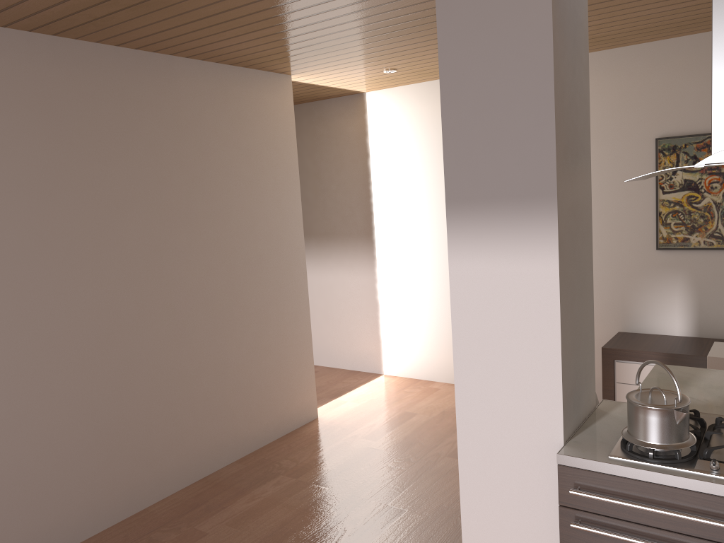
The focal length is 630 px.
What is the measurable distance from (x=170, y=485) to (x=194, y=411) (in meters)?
0.46

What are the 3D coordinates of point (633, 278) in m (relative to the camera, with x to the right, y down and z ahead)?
(2.04, 0.06, 4.70)

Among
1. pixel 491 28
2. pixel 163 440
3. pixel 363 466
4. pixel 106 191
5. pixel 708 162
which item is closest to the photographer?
pixel 708 162

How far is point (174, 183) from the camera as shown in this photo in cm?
389

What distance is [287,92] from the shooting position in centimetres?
472

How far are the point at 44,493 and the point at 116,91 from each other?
2.21m

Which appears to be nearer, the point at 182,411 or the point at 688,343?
the point at 182,411

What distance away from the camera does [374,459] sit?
4232 mm

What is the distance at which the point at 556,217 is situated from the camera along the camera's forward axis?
2.02 metres

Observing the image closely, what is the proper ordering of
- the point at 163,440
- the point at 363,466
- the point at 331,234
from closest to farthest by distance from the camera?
the point at 163,440 → the point at 363,466 → the point at 331,234

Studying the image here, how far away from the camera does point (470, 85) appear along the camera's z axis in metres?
2.12

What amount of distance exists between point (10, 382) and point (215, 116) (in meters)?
2.04

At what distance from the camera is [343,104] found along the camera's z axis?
598cm

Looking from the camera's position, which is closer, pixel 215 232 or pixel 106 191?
pixel 106 191

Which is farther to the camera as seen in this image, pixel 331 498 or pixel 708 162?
pixel 331 498

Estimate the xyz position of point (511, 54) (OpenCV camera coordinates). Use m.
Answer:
(0.48, -0.70, 2.03)

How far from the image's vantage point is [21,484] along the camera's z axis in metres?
3.16

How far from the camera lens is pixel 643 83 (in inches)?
176

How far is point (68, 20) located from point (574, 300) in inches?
104

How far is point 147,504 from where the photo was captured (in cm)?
377

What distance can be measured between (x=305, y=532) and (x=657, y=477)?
2066 mm

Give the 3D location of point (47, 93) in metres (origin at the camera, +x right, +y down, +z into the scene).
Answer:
(-1.62, -0.92, 3.23)

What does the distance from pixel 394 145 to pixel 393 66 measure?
1.11m
